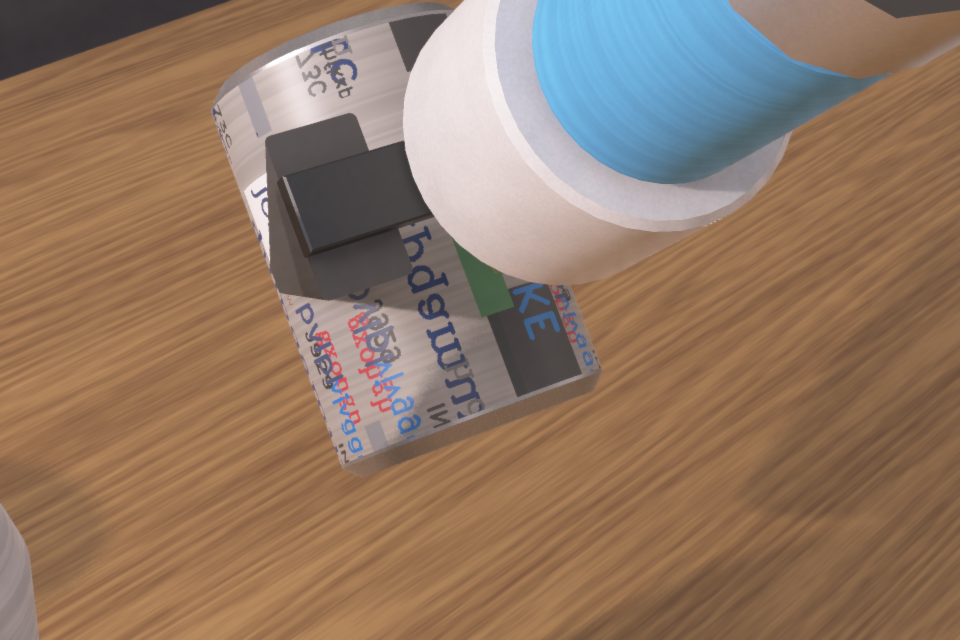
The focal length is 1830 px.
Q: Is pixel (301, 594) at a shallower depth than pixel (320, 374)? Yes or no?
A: No.
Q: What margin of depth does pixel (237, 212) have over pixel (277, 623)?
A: The gap is 229 millimeters.
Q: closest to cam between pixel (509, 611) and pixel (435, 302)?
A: Pixel (435, 302) is in front.
